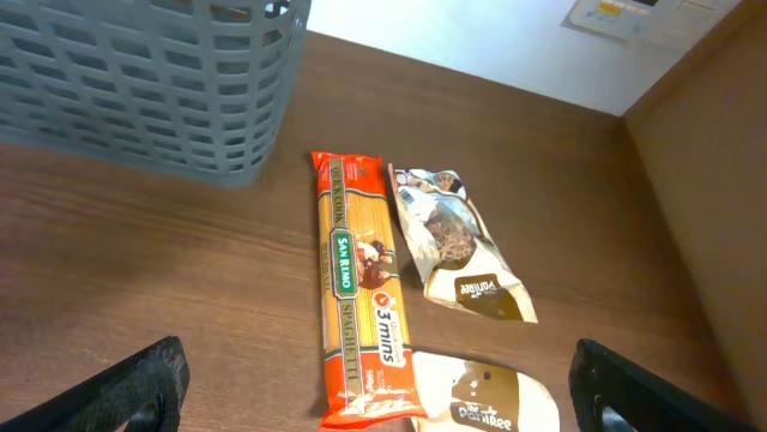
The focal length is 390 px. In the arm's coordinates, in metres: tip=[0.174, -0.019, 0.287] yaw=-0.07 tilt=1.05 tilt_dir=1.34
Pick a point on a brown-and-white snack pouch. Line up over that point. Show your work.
Brown-and-white snack pouch: at (461, 245)
Spot straight below the gripper: below the image
Offset right in the image: about 0.164 m
Offset up in the image: about 0.200 m
Image right, in the arm's axes = (cos(yaw), sin(yaw)) = (cos(-0.07), sin(-0.07)) = (0.998, -0.070)
Image up, in the arm's axes = (-sin(yaw), cos(yaw)) = (0.070, 0.998)
Move = offset right * image right + offset up * image up = 0.164 * (0.998, -0.070) + 0.200 * (0.070, 0.998) = (0.178, 0.188) m
New position = tip + move = (0.174, -0.019) + (0.178, 0.188) = (0.352, 0.169) m
Distance to move = sqrt(0.178^2 + 0.188^2) = 0.259 m
Already lined up (within 0.02 m)? 0.259 >= 0.02, so no
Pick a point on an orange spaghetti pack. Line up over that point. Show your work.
Orange spaghetti pack: at (357, 288)
Spot straight below the gripper: below the image
Offset right in the image: about 0.046 m
Offset up in the image: about 0.136 m
Image right, in the arm's axes = (cos(yaw), sin(yaw)) = (cos(-0.07), sin(-0.07)) = (0.998, -0.070)
Image up, in the arm's axes = (-sin(yaw), cos(yaw)) = (0.070, 0.998)
Move = offset right * image right + offset up * image up = 0.046 * (0.998, -0.070) + 0.136 * (0.070, 0.998) = (0.055, 0.133) m
New position = tip + move = (0.174, -0.019) + (0.055, 0.133) = (0.229, 0.114) m
Distance to move = sqrt(0.055^2 + 0.133^2) = 0.144 m
Already lined up (within 0.02 m)? 0.144 >= 0.02, so no
